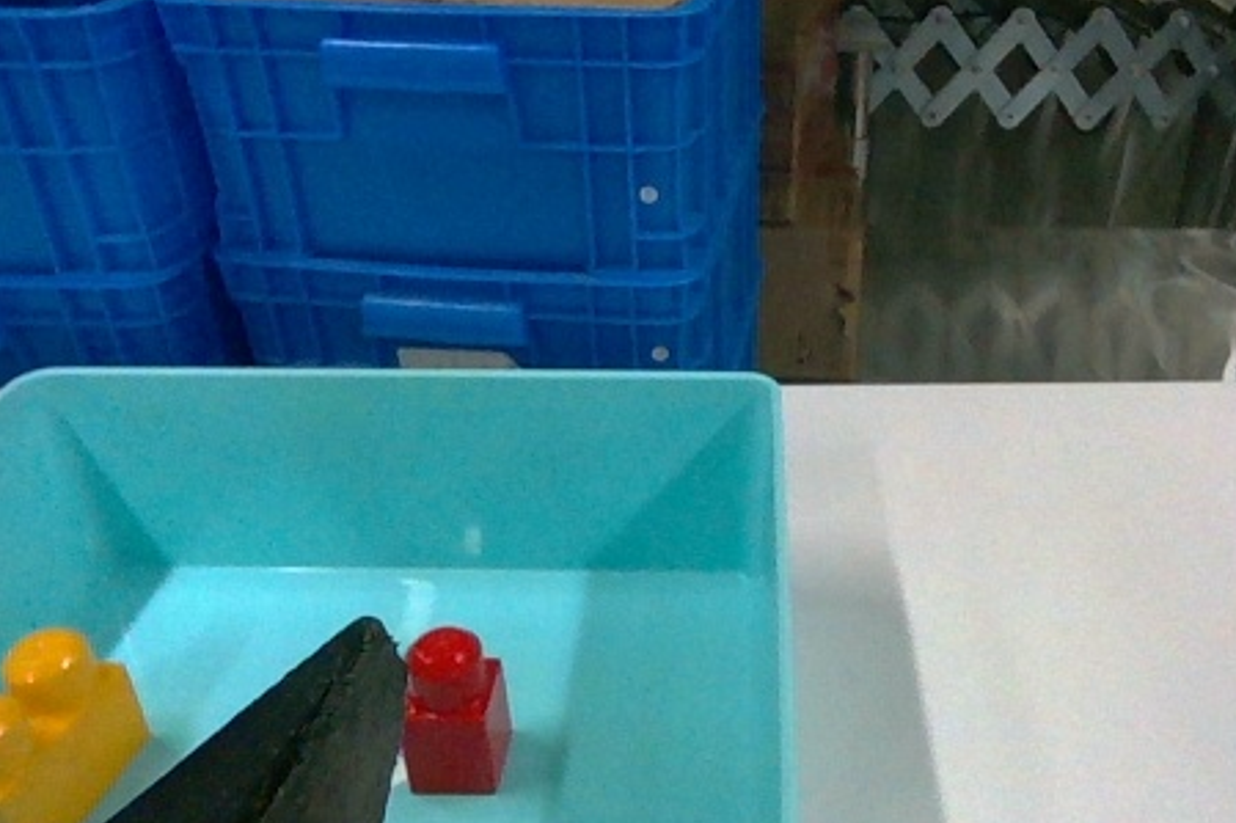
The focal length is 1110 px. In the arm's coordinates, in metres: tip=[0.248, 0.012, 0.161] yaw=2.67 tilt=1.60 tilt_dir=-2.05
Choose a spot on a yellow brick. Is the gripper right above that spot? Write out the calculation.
Yellow brick: pixel (20, 741)
Spot straight below the gripper: below the image
Offset right in the image ≈ -0.235 m
Offset up in the image ≈ 0.169 m
Image right, in the arm's axes = (cos(yaw), sin(yaw)) = (cos(2.67), sin(2.67)) = (-0.891, 0.454)
Image up, in the arm's axes = (-sin(yaw), cos(yaw)) = (-0.454, -0.891)
Move = offset right × image right + offset up × image up = -0.235 × (-0.891, 0.454) + 0.169 × (-0.454, -0.891) = (0.133, -0.257) m
New position = tip + move = (0.248, 0.012) + (0.133, -0.257) = (0.381, -0.245) m
Length of the move = √(0.133² + (-0.257)²) = 0.289 m
Lined up (within 0.02 m)? 0.289 ≥ 0.02, so no
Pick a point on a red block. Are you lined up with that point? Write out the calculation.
Red block: pixel (458, 714)
Spot straight below the gripper: below the image
Offset right in the image ≈ -0.108 m
Offset up in the image ≈ 0.195 m
Image right, in the arm's axes = (cos(yaw), sin(yaw)) = (cos(2.67), sin(2.67)) = (-0.891, 0.454)
Image up, in the arm's axes = (-sin(yaw), cos(yaw)) = (-0.454, -0.891)
Move = offset right × image right + offset up × image up = -0.108 × (-0.891, 0.454) + 0.195 × (-0.454, -0.891) = (0.008, -0.223) m
New position = tip + move = (0.248, 0.012) + (0.008, -0.223) = (0.256, -0.211) m
Length of the move = √(0.008² + (-0.223)²) = 0.223 m
Lined up (within 0.02 m)? 0.223 ≥ 0.02, so no
